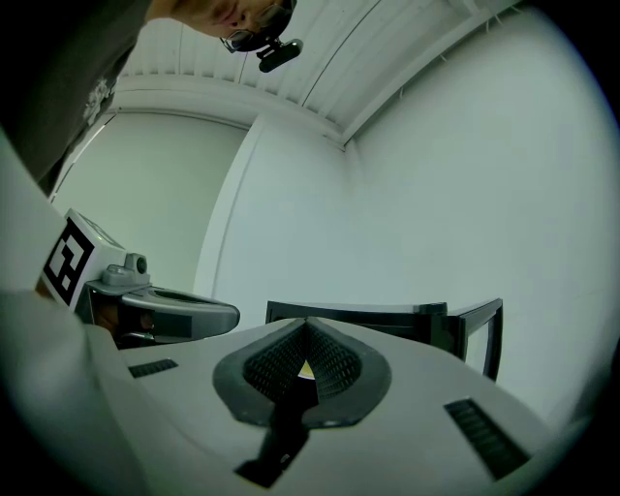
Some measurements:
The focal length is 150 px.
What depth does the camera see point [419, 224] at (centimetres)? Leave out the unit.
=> 75
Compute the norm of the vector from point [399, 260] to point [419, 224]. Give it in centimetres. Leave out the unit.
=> 25
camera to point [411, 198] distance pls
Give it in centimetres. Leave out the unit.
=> 82
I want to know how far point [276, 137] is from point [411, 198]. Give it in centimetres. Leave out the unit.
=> 119
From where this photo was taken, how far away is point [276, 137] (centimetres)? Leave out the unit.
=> 110
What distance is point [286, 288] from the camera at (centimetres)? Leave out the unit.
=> 80
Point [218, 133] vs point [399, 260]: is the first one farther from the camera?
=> yes
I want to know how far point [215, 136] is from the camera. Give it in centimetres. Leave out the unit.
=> 109
